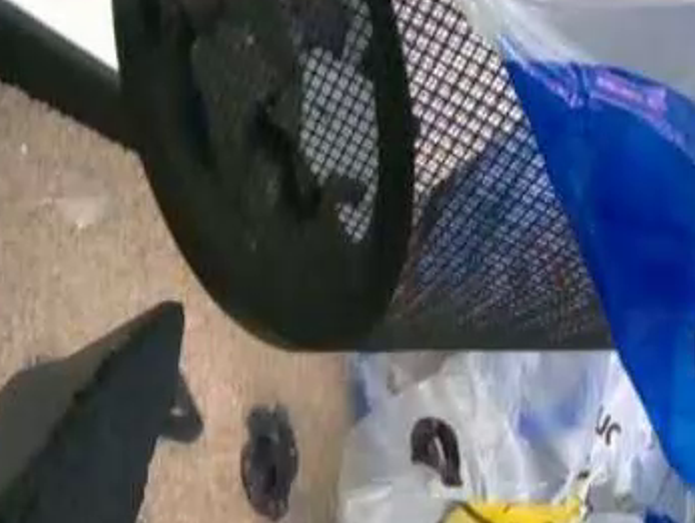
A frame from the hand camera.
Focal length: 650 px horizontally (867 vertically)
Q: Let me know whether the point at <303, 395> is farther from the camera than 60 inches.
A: no
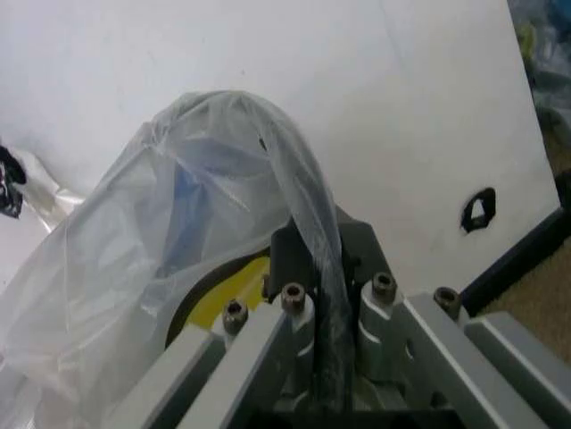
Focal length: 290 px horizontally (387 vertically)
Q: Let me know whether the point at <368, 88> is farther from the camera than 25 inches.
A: no
